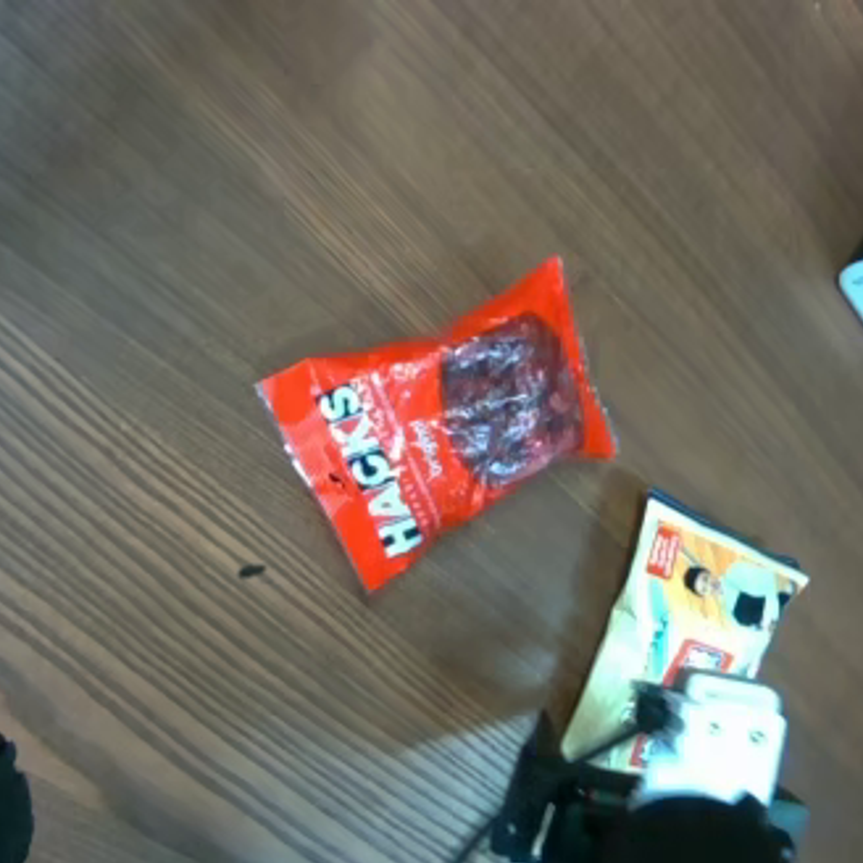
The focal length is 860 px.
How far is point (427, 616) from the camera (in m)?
0.456
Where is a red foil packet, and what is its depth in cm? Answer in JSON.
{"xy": [427, 422], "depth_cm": 40.9}
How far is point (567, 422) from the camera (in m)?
0.431
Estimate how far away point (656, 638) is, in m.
0.506
